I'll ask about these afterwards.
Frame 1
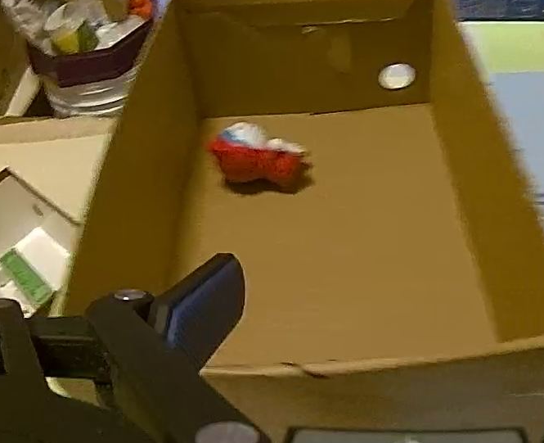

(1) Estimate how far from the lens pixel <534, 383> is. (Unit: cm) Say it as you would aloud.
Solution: twenty-three centimetres
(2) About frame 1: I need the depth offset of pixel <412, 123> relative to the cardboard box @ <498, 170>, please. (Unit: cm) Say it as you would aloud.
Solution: nineteen centimetres
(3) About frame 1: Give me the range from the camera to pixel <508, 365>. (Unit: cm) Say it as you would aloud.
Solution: twenty-one centimetres
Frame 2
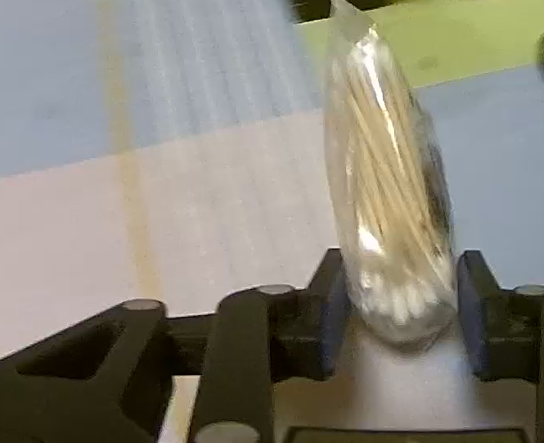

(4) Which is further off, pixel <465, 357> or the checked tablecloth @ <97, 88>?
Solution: the checked tablecloth @ <97, 88>
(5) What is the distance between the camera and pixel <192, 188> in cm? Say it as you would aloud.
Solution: twenty centimetres
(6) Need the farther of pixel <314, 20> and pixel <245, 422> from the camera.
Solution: pixel <314, 20>
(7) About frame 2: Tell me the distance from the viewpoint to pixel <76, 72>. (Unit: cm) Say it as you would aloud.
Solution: twenty-two centimetres
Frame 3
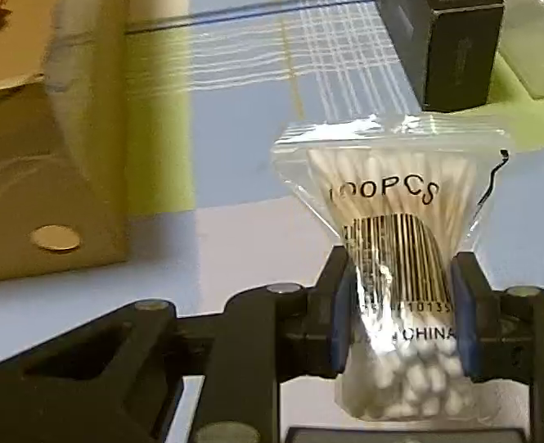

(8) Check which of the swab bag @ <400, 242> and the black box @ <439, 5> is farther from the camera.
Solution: the black box
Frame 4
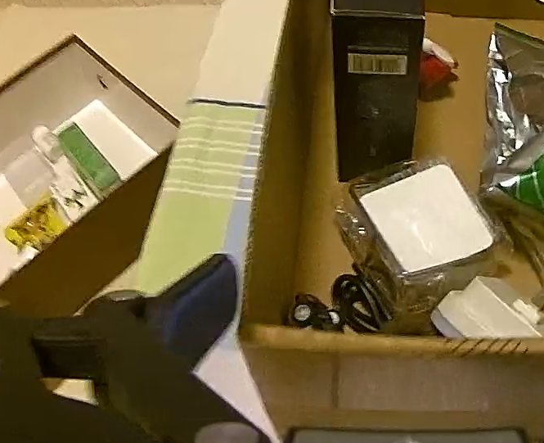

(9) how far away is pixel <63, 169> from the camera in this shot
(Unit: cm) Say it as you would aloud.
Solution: seventy-two centimetres
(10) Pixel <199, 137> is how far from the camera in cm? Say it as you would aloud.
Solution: forty centimetres
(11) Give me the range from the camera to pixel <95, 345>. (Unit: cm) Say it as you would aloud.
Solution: nine centimetres
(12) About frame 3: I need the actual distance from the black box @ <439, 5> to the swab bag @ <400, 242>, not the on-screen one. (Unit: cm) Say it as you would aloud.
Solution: twenty-one centimetres
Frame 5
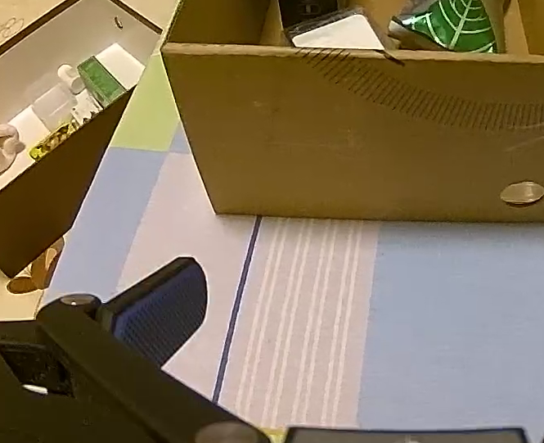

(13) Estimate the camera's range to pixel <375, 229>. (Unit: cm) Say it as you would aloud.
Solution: thirty-five centimetres
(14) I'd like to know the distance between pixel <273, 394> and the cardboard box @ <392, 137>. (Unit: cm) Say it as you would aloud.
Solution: fourteen centimetres
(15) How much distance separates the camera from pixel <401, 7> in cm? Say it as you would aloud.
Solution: forty-six centimetres
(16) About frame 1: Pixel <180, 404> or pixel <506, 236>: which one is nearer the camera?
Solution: pixel <180, 404>
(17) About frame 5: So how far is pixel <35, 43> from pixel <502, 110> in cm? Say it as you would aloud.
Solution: seventy-three centimetres
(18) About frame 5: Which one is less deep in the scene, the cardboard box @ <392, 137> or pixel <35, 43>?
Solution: the cardboard box @ <392, 137>
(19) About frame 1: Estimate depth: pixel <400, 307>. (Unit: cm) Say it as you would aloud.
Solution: thirty-nine centimetres
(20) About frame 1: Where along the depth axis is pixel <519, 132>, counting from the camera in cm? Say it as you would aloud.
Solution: forty-nine centimetres
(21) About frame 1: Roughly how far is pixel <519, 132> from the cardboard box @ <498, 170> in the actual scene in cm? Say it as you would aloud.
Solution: twenty centimetres
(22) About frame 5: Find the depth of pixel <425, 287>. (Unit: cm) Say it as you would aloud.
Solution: thirty-three centimetres
